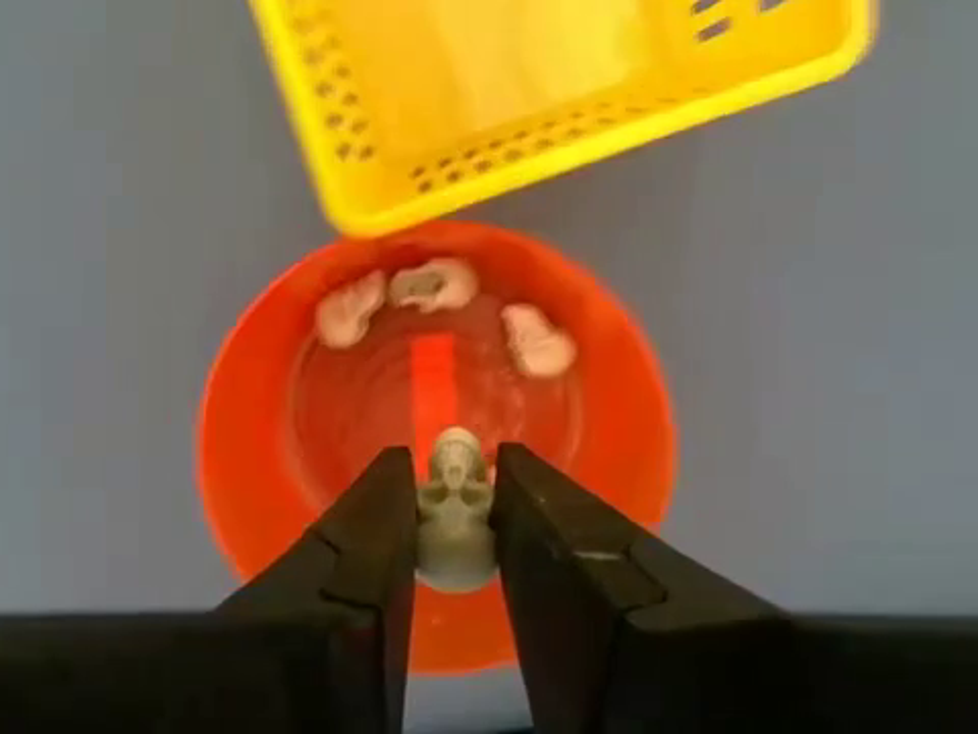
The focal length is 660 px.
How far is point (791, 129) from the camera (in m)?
0.18
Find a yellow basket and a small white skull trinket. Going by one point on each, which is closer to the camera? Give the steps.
Yellow basket: at (540, 82), depth ≈ 18.1 cm
Small white skull trinket: at (457, 506), depth ≈ 9.6 cm
Depths: 9.6 < 18.1
Answer: small white skull trinket
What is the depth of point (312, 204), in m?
0.20
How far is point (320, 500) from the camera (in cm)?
20.7
